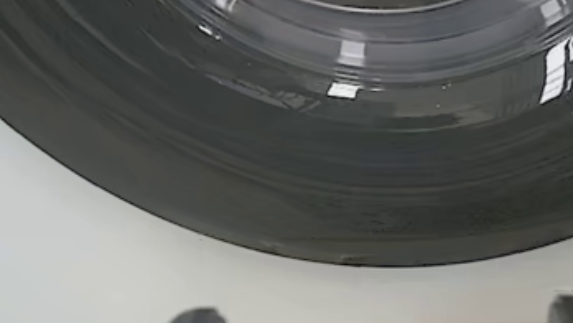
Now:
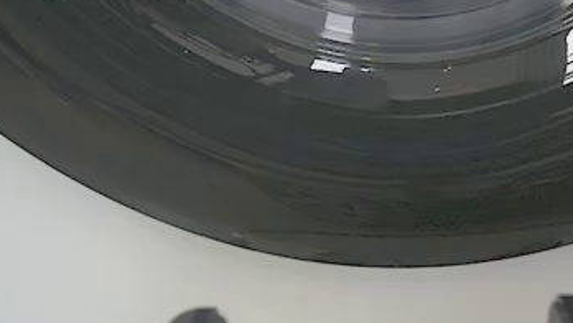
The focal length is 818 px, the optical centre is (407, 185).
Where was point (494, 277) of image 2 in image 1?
[510, 271]
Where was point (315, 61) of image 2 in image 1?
[332, 86]
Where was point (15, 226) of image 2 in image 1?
[71, 246]
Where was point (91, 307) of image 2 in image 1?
[141, 318]
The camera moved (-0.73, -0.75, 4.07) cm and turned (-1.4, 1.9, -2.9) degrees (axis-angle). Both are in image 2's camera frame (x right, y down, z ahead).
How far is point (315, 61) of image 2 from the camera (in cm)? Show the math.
Match in image 1: (332, 86)
Lens distortion: small
With the camera's turn undone = (332, 86) rotated by (1.4, -1.9, 2.9) degrees = (310, 61)
Disparity in x = 310 - 315 = -5 px, too small to triangulate
Depth by eye ≈ 37.1 cm
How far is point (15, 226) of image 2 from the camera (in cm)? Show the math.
Match in image 1: (71, 246)
Lens distortion: small
With the camera's turn undone = (71, 246) rotated by (1.4, -1.9, 2.9) degrees = (37, 209)
Disparity in x = 37 - 15 = 22 px
Pixels from centre = 37 - 407 = -370 px
Depth = (focal length * move right - pixels from centre * move ahead) / disparity = (818 * (-0.73) - (-370) * 4.07) / 22 = (-597.14 - (-1505.9)) / 22 = 908.76 / 22 = 41.3 cm
